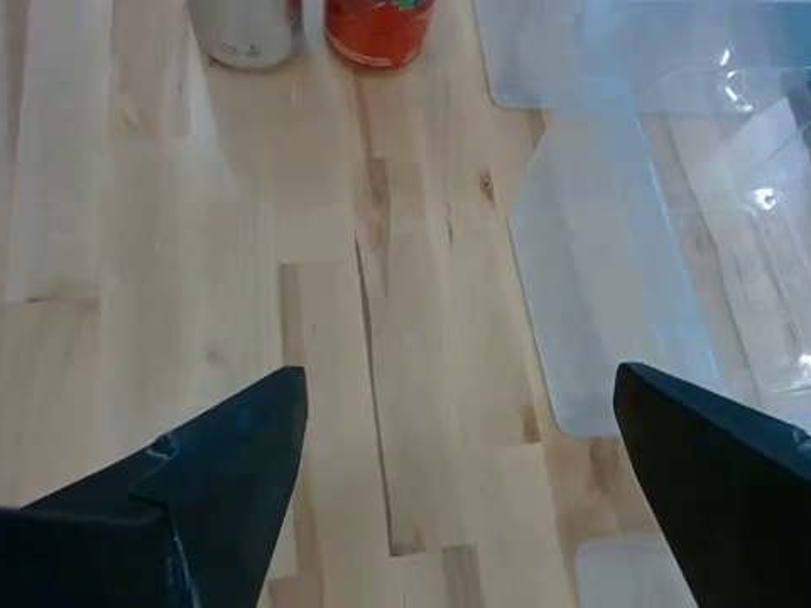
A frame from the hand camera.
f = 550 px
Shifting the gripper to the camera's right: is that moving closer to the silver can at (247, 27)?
No.
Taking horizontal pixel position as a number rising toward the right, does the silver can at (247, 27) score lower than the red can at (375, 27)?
Yes.
